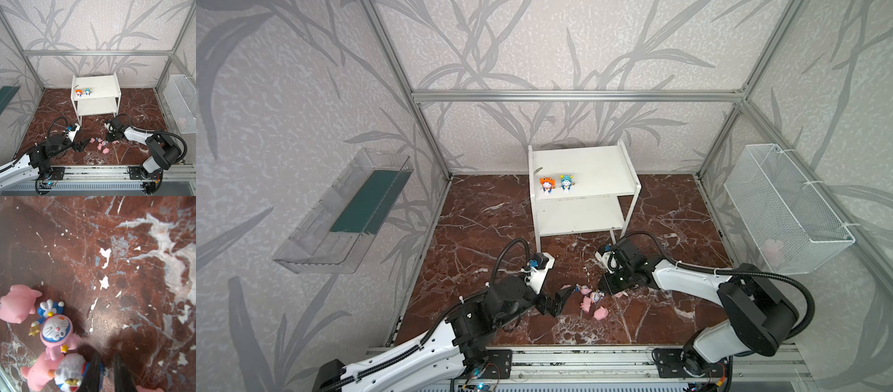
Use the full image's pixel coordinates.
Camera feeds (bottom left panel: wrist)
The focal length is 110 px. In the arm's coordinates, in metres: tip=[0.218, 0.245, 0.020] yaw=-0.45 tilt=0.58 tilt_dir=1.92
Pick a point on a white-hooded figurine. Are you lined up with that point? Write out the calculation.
White-hooded figurine: pixel (69, 367)
Where the gripper would land: (109, 350)
Error right in the image ≈ -0.030 m
Error up in the image ≈ -0.010 m
Image right, in the arm's axes = (cos(yaw), sin(yaw)) = (cos(-0.45), sin(-0.45)) = (0.900, -0.435)
Image up, in the arm's axes = (-sin(yaw), cos(yaw)) = (0.435, 0.900)
Move = error right × image right + error up × image up = -0.030 × (0.900, -0.435) + (-0.010) × (0.435, 0.900) = (-0.031, 0.004) m
New position = tip + move = (0.218, 0.245) + (-0.031, 0.004) = (0.187, 0.249) m
Distance to move = √((-0.031)² + 0.004²) = 0.031 m
Lined up (within 0.02 m)? 0.031 ≥ 0.02, so no
